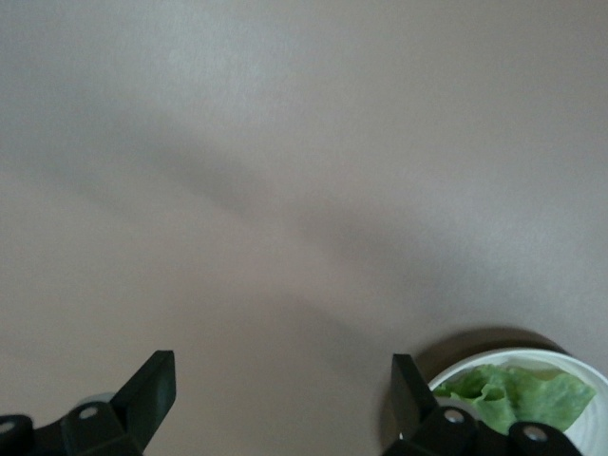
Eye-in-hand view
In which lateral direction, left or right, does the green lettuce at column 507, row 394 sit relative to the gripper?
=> right
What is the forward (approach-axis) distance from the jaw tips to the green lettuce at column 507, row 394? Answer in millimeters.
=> approximately 142 mm
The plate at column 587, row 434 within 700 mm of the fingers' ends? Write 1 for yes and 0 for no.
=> 1
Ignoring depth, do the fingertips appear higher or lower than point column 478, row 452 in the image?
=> higher
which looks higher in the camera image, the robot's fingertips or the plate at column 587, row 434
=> the robot's fingertips
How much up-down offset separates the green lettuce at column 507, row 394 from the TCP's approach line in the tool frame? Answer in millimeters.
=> down by 90 mm
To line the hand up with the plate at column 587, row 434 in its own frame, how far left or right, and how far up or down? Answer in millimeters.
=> right by 262 mm, down by 134 mm
